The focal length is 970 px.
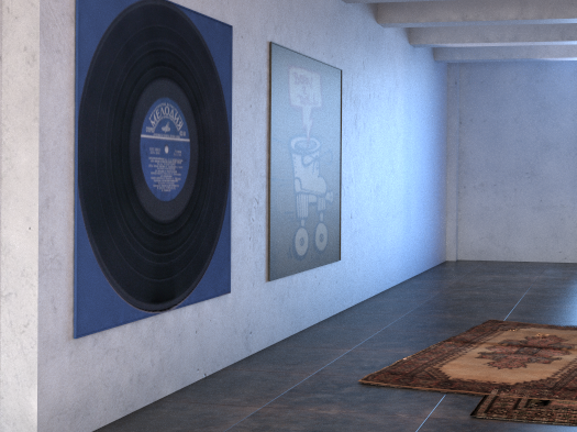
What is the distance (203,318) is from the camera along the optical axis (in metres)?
7.41

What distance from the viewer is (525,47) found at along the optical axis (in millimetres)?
15541

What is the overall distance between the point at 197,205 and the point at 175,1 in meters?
1.46

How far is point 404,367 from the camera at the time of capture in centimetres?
757

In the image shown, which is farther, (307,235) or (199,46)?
(307,235)

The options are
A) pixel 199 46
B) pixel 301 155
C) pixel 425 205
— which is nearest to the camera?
pixel 199 46

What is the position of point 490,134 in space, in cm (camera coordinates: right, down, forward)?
(366, -147, 1735)

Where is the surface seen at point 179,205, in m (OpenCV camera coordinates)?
(-0.75, -0.08, 6.95)

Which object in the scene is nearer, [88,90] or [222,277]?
[88,90]

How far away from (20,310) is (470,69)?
13294mm

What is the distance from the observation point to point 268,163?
865cm

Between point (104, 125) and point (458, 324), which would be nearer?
point (104, 125)

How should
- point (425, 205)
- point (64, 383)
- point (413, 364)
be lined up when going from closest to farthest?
point (64, 383) < point (413, 364) < point (425, 205)

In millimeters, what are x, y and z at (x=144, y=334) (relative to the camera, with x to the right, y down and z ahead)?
(-927, 771, 6531)

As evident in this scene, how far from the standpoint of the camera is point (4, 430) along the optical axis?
5468mm

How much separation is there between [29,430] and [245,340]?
298cm

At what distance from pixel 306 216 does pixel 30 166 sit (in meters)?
4.55

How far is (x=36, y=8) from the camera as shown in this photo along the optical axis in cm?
532

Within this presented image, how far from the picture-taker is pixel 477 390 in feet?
22.2

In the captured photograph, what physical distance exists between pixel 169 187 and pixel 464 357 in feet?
9.35

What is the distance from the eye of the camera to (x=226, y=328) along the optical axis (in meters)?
7.84

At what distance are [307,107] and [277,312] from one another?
6.81 ft

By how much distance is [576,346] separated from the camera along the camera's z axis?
327 inches
